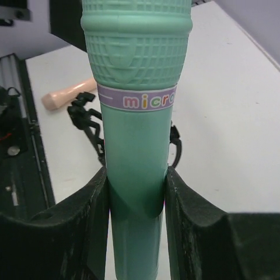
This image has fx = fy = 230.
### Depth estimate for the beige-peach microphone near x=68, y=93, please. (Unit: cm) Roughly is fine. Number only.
65

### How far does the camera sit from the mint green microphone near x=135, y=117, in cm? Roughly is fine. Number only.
10

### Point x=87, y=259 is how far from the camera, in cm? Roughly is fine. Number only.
8

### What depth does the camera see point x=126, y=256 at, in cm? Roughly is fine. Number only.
15

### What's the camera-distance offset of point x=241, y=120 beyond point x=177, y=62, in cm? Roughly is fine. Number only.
50

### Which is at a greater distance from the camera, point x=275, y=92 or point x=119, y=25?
point x=275, y=92

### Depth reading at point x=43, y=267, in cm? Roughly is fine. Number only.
6

